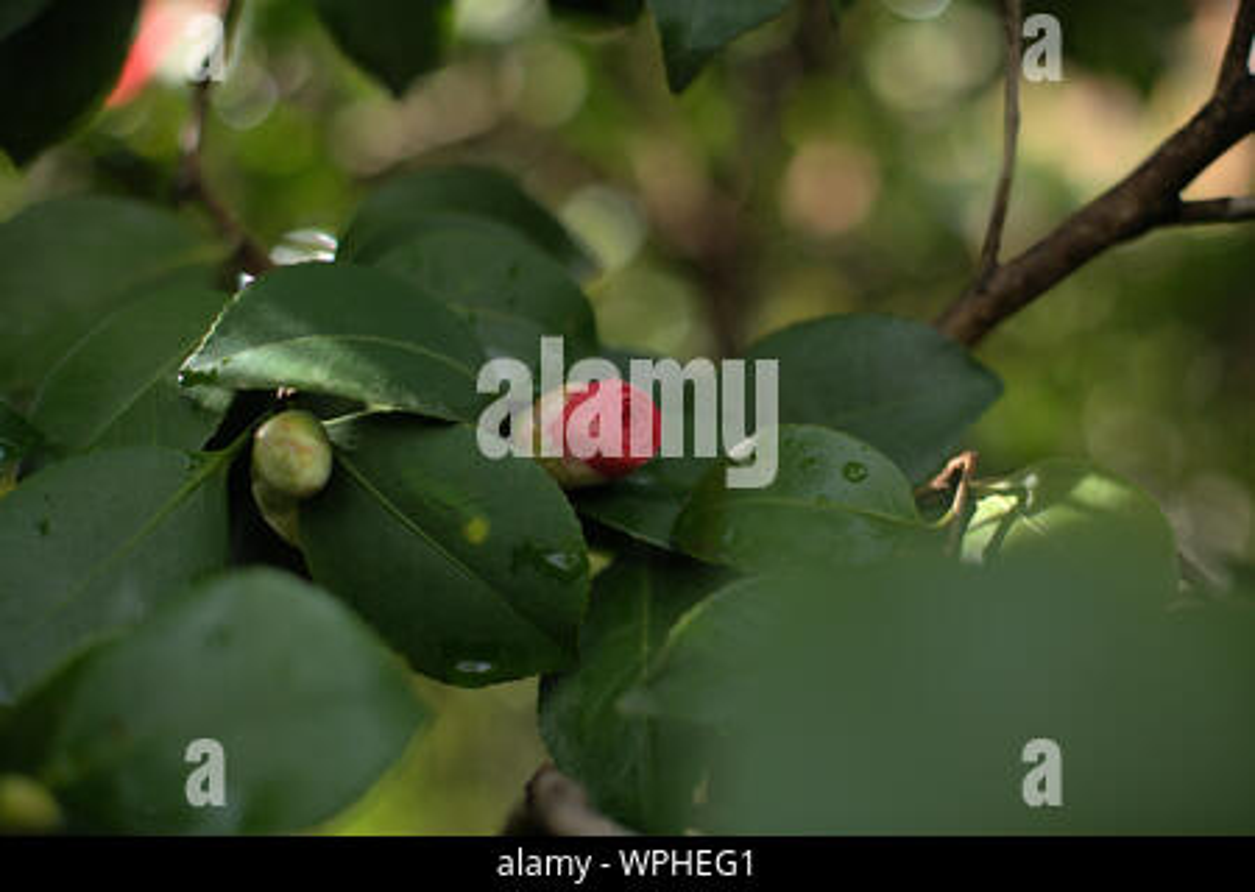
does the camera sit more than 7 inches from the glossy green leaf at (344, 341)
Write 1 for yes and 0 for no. 1
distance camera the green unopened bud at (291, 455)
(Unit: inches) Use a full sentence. The green unopened bud at (291, 455) lies at roughly 16.7 inches from the camera.
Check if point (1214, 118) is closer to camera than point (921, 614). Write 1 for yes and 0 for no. 0
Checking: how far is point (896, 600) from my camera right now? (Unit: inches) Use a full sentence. The image puts point (896, 600) at a depth of 14.4 inches.
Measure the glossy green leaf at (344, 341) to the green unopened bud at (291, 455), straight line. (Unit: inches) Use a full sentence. The 3D distance between the glossy green leaf at (344, 341) and the green unopened bud at (291, 455) comes to 1.1 inches.
